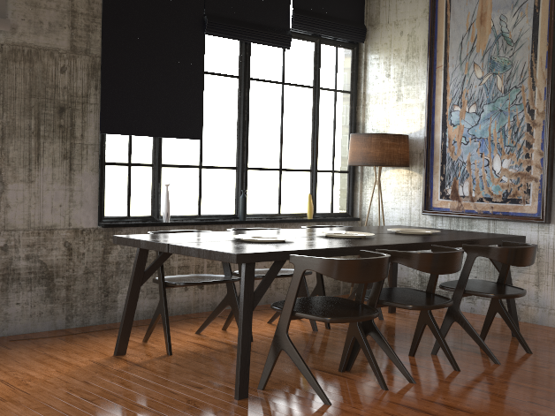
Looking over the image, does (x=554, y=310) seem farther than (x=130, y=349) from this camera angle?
Yes

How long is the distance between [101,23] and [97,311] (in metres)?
2.82

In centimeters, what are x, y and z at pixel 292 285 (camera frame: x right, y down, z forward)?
(10, 54, 542)

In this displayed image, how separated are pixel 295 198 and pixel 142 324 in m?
2.70

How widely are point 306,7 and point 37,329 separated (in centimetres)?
488

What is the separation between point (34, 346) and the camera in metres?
6.78

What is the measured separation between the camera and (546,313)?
8.33 metres

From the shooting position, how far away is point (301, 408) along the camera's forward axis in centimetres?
517

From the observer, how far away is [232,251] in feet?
17.8

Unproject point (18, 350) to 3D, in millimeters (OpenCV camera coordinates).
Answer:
(-2177, 1195, 6632)

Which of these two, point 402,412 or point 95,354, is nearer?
point 402,412

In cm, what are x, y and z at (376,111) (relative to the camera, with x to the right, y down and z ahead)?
(128, -124, 1008)

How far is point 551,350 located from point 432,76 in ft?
12.3

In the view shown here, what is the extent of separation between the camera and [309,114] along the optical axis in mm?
9719

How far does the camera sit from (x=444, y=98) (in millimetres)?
9226

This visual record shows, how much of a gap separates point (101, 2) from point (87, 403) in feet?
13.5

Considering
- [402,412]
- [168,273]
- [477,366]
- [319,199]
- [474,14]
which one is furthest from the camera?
[319,199]

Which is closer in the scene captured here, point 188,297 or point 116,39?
point 116,39

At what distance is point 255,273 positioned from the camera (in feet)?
24.6

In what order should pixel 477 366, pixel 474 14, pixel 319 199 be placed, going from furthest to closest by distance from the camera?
pixel 319 199 > pixel 474 14 > pixel 477 366

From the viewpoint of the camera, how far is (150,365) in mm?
6232

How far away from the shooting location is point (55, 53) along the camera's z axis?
7342 millimetres

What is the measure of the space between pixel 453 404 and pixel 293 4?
558 centimetres
